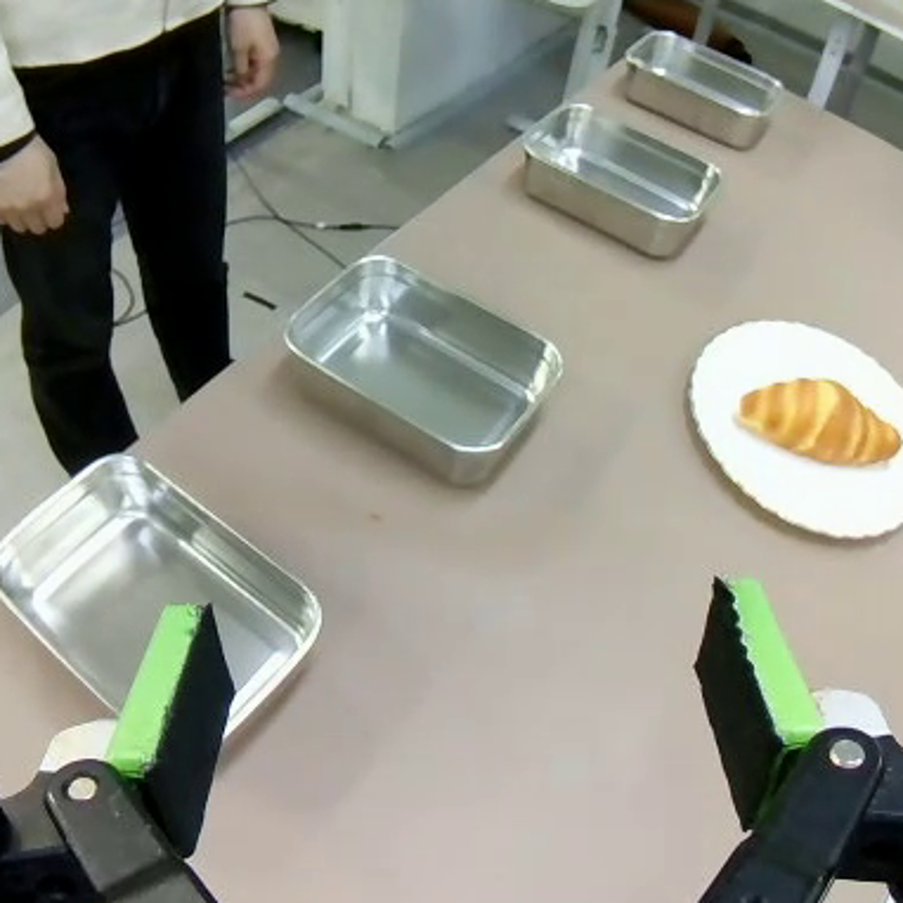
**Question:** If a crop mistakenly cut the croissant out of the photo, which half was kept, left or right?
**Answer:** Left

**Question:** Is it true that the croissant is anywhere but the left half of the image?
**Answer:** Yes

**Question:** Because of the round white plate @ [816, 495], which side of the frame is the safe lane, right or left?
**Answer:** Left

